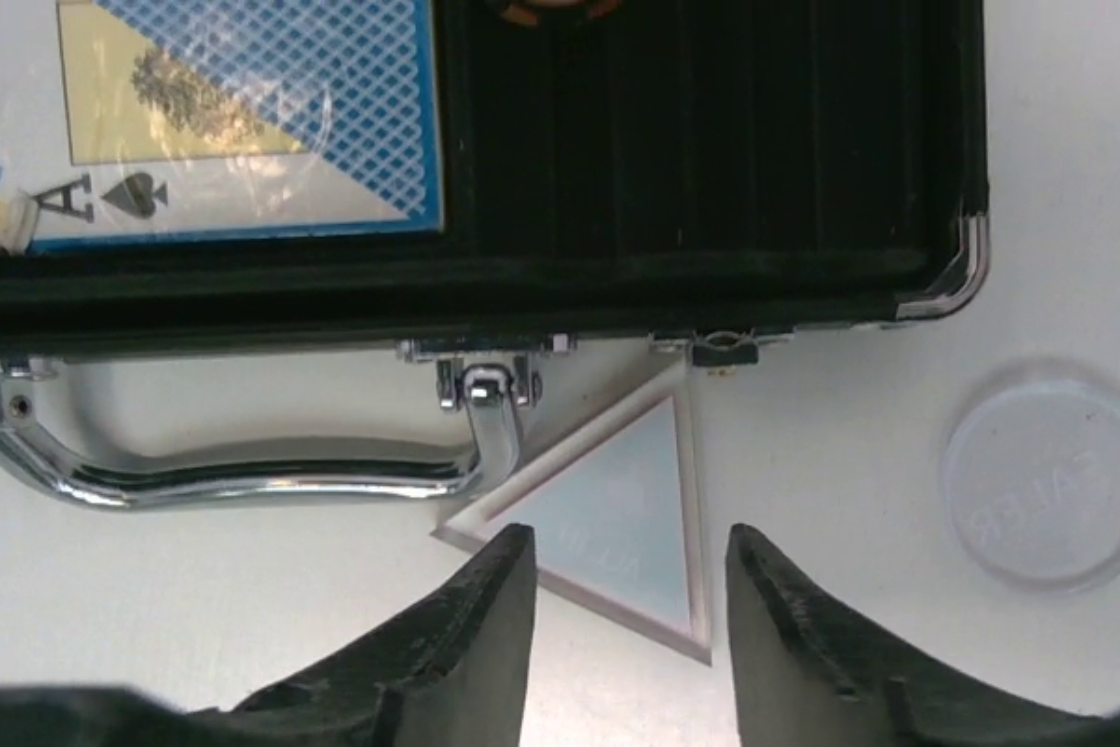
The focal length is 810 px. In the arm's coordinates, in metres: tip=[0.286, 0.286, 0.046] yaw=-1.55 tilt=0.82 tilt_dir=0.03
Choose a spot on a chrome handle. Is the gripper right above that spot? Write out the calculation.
Chrome handle: at (373, 470)
Where the gripper would land: (633, 507)
Error right in the picture ≈ -0.059 m
Error up in the picture ≈ 0.009 m
Picture right, in the arm's axes = (cos(yaw), sin(yaw)) = (cos(-1.55), sin(-1.55)) = (0.021, -1.000)
Picture up, in the arm's axes = (-sin(yaw), cos(yaw)) = (1.000, 0.021)
Move = error right × picture right + error up × picture up = -0.059 × (0.021, -1.000) + 0.009 × (1.000, 0.021) = (0.008, 0.059) m
Goal = tip + move = (0.286, 0.286) + (0.008, 0.059) = (0.294, 0.345) m
Distance to move = √(0.008² + 0.059²) = 0.060 m
Lined up (within 0.02 m)? 0.060 ≥ 0.02, so no
